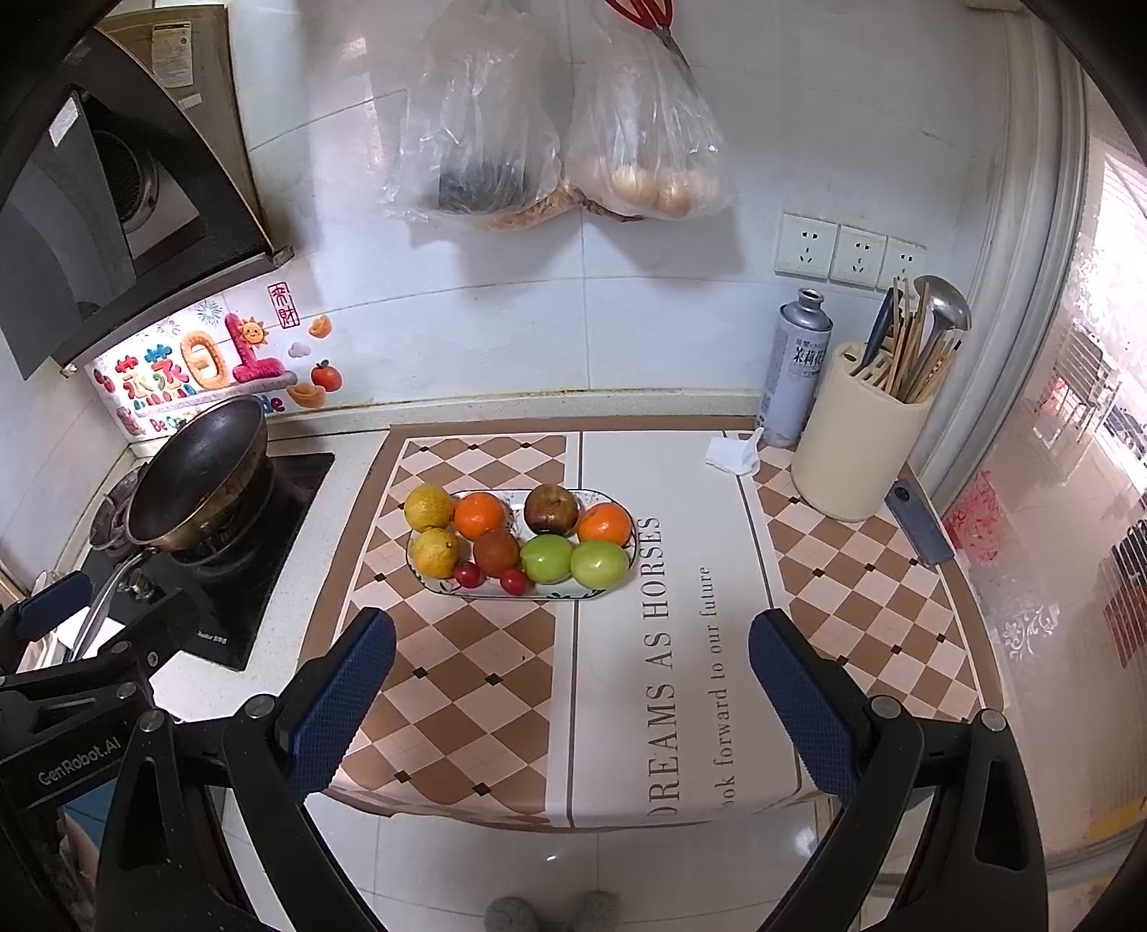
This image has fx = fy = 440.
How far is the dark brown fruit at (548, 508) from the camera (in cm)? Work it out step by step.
True span: about 6.3 cm
Edges: (524, 507), (579, 510)
Span in pixels = sqrt((579 - 524)^2 + (510 - 507)^2) = 55 px
Distance = focal length * true span / span in pixels = 440 * 6.3 / 55 = 50.4 cm
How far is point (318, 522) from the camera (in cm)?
58.8
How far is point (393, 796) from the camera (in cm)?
34.2
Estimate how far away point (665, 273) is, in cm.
53.5
